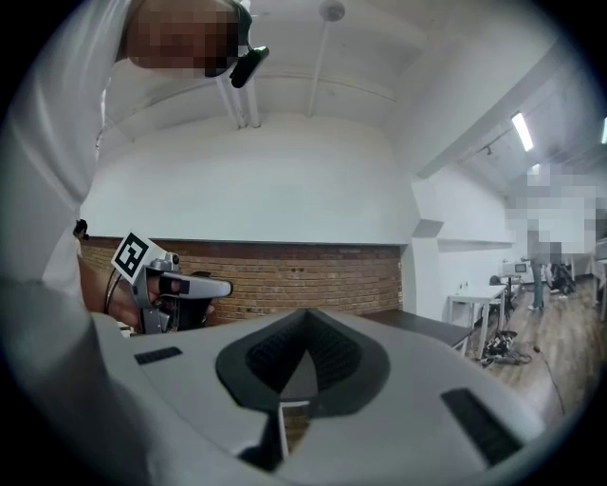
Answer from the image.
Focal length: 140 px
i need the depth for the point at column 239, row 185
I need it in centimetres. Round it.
118 cm.
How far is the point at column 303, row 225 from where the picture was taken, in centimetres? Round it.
118 cm.
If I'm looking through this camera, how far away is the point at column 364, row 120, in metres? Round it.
1.55 m.
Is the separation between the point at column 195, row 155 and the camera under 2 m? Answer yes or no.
Yes.
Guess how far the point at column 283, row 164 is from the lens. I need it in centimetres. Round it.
128 cm.
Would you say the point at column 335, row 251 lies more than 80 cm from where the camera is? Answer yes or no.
Yes.
